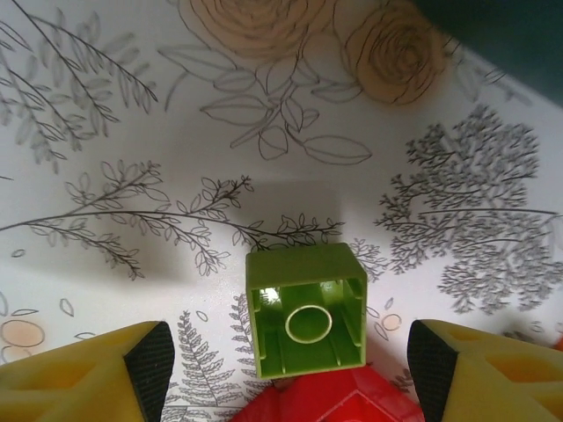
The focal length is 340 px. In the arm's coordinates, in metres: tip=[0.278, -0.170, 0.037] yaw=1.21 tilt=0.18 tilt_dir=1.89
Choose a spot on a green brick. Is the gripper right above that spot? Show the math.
Green brick: at (296, 331)
Where the gripper would land: (288, 324)
Gap right in the picture ≈ 0.003 m
Gap up in the picture ≈ -0.002 m
Picture right, in the arm's axes = (cos(yaw), sin(yaw)) = (cos(1.21), sin(1.21)) = (0.353, 0.936)
Picture up, in the arm's axes = (-sin(yaw), cos(yaw)) = (-0.936, 0.353)
Move = gap right × picture right + gap up × picture up = 0.003 × (0.353, 0.936) + (-0.002) × (-0.936, 0.353) = (0.003, 0.002) m
Target = tip + move = (0.278, -0.170) + (0.003, 0.002) = (0.281, -0.168) m
Length of the move = √(0.003² + 0.002²) = 0.004 m
Lined up (within 0.02 m)? 0.004 < 0.02, so yes
